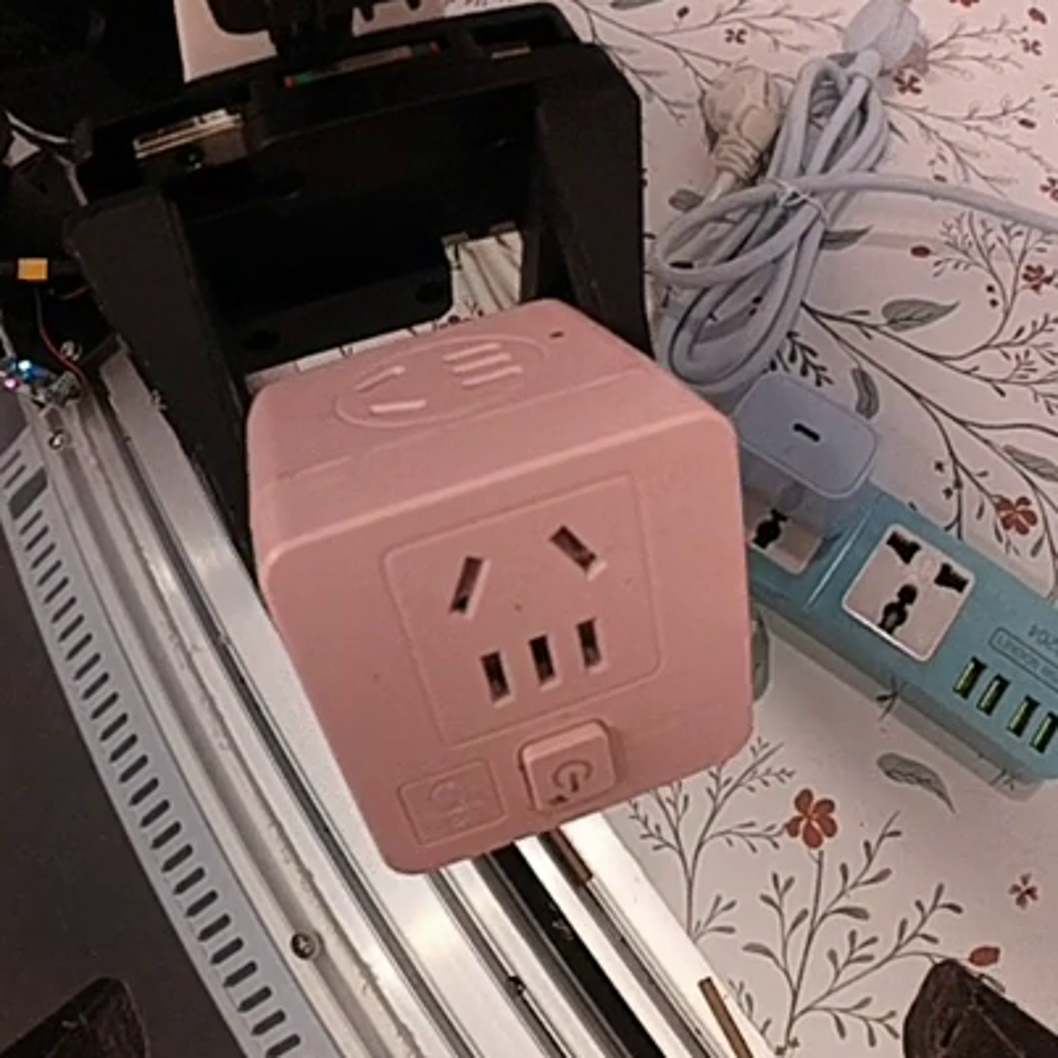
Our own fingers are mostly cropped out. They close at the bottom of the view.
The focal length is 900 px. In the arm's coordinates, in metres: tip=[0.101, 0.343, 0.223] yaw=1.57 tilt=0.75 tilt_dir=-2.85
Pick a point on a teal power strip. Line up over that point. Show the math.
Teal power strip: at (893, 593)
Spot straight below the gripper: (687, 891)
Offset right in the image ≈ 0.074 m
Offset up in the image ≈ 0.090 m
Image right, in the arm's axes = (cos(yaw), sin(yaw)) = (cos(1.57), sin(1.57)) = (0.001, 1.000)
Image up, in the arm's axes = (-sin(yaw), cos(yaw)) = (-1.000, 0.001)
Move = offset right × image right + offset up × image up = 0.074 × (0.001, 1.000) + 0.090 × (-1.000, 0.001) = (-0.090, 0.074) m
Goal = tip + move = (0.101, 0.343) + (-0.090, 0.074) = (0.011, 0.417) m
Length of the move = √((-0.090)² + 0.074²) = 0.117 m
Lined up already (within 0.02 m)? 0.117 ≥ 0.02, so no
